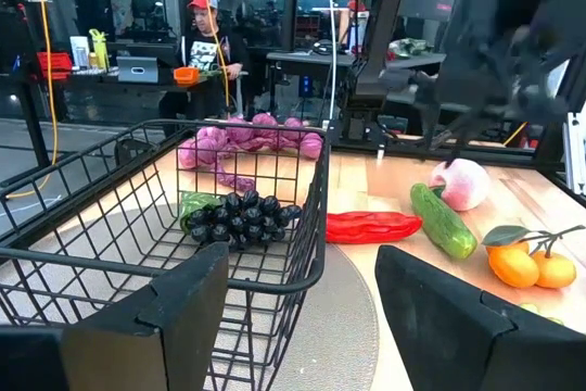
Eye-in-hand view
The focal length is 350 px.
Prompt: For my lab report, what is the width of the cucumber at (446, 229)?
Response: 1.6 in

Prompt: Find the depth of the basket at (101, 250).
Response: 15.5 in

